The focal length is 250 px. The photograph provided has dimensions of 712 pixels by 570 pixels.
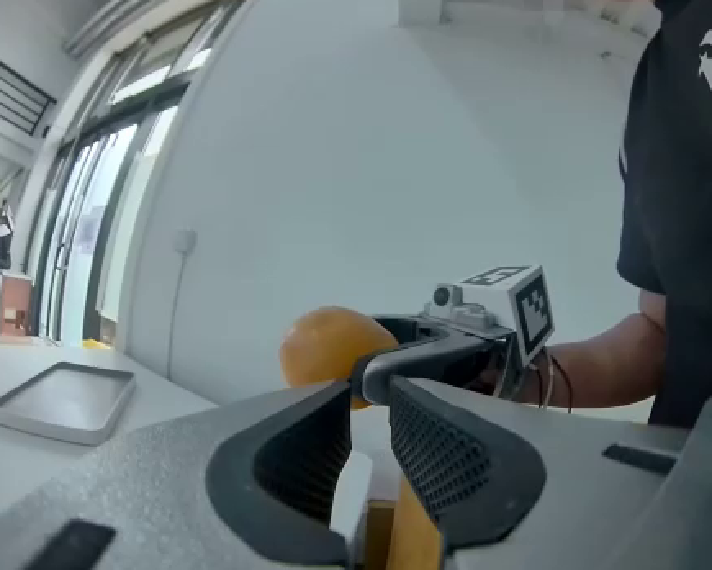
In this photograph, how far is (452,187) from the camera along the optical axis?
0.744 meters

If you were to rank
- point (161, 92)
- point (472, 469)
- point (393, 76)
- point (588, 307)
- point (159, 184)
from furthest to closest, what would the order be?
point (161, 92) > point (159, 184) > point (393, 76) > point (588, 307) > point (472, 469)

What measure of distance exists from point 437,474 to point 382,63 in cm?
130.9

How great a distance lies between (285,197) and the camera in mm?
834

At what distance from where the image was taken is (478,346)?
0.159 metres

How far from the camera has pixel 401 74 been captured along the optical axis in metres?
0.823

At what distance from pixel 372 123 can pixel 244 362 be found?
0.977 meters

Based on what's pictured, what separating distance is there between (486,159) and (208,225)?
107.4cm

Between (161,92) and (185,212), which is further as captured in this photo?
(161,92)

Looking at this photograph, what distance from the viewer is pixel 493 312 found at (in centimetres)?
18.3

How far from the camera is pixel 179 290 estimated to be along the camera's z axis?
868 mm

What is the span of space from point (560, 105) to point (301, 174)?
1142 millimetres

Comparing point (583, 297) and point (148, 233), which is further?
point (148, 233)

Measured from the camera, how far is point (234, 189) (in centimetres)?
87.6

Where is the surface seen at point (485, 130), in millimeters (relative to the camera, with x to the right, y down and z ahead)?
(482, -567, 744)

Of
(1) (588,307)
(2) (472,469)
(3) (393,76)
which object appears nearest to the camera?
(2) (472,469)

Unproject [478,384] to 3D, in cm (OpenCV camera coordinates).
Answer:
(9.7, 8.1, 18.1)

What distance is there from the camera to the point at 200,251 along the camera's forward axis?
34.29 inches

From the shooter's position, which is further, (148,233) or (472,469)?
(148,233)

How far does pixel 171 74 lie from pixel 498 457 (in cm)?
301.3

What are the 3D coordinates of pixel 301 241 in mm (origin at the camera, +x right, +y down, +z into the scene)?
(-181, -143, 804)

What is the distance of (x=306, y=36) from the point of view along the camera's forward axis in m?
0.945

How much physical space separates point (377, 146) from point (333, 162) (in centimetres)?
17.1
